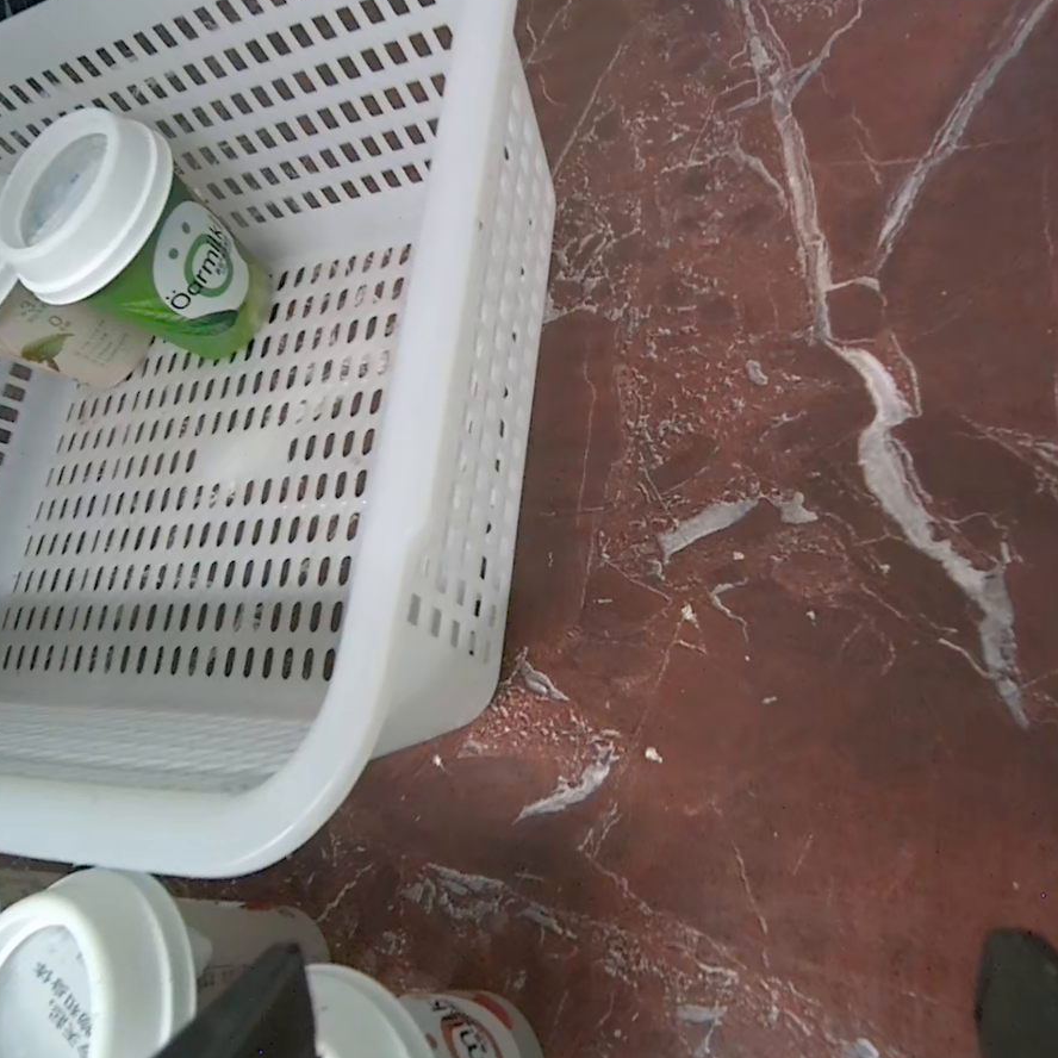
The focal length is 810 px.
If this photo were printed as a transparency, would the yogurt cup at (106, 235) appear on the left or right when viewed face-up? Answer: Left
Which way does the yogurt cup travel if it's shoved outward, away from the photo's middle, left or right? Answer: Left
